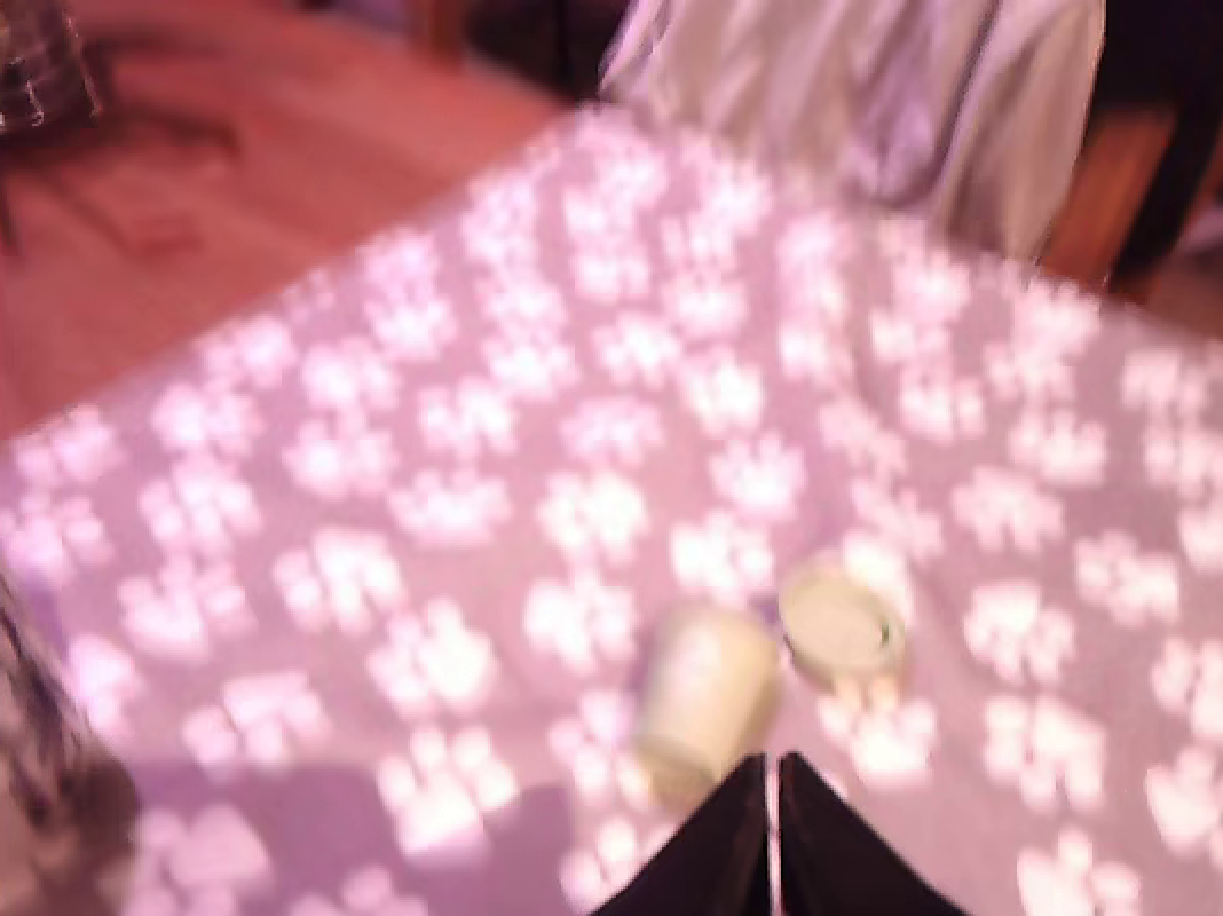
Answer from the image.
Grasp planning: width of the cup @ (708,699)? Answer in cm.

3.2 centimetres

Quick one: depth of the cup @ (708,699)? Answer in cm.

24.8 centimetres

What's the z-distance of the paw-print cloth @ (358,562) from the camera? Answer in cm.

30.0 centimetres

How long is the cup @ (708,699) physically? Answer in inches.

1.9 inches

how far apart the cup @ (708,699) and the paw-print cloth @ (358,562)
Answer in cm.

11.9 centimetres

